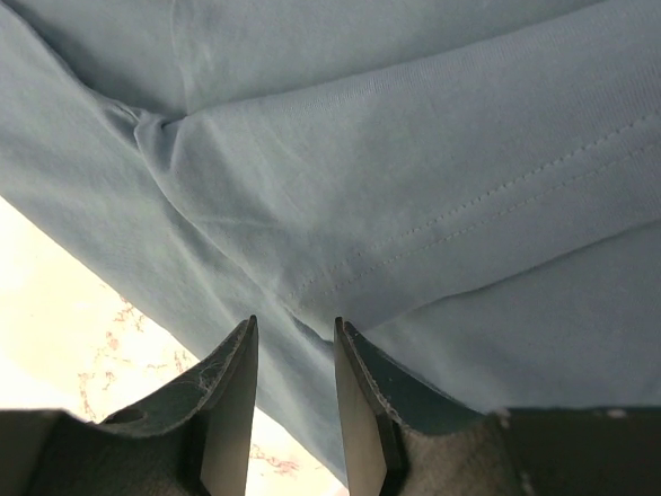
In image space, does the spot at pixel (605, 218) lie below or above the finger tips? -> above
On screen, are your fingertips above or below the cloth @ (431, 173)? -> below
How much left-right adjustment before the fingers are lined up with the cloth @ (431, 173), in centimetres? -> 4.5 to the right
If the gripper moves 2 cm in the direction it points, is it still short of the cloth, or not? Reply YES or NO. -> YES
